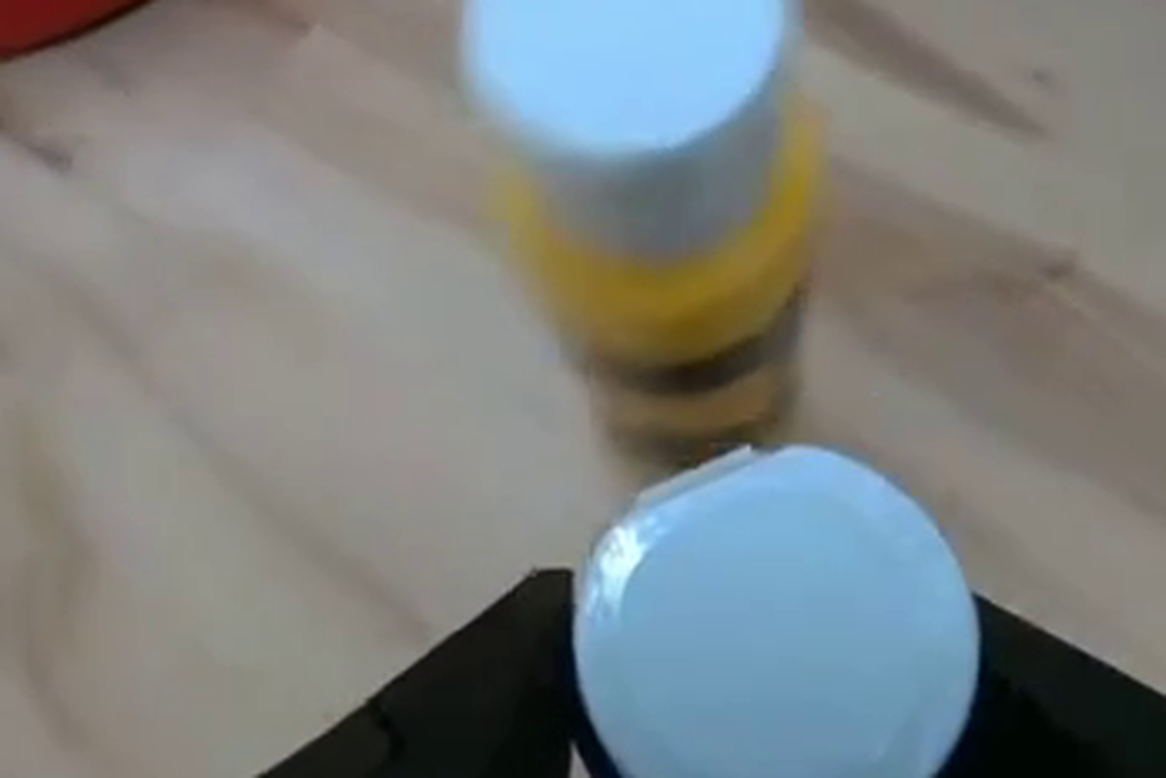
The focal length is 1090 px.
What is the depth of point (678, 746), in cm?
7.2
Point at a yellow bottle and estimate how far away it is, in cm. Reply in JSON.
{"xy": [651, 162], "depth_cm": 8.6}
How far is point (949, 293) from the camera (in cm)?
18.3
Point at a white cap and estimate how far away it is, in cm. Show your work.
Location: (782, 642)
Edge pixels: (574, 658), (980, 658)
Size in pixels = 980 − 574 = 406 px
True size ≈ 2.7 cm
Depth = focal length × true size ÷ size in pixels = 1090 × 2.7 ÷ 406 = 7.2 cm
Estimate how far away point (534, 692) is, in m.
0.082
